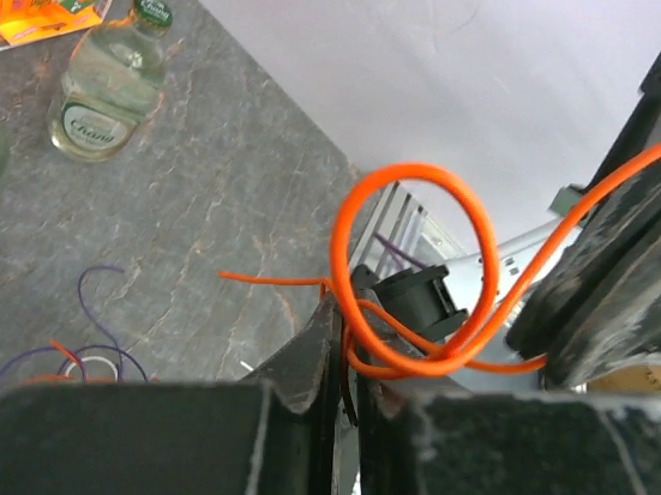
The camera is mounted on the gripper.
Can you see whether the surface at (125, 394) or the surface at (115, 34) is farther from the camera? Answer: The surface at (115, 34), I'd say.
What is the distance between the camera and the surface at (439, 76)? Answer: The camera is 62.8 cm from the surface at (439, 76).
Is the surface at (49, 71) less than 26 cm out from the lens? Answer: No.
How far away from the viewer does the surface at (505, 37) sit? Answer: Approximately 57.1 cm.
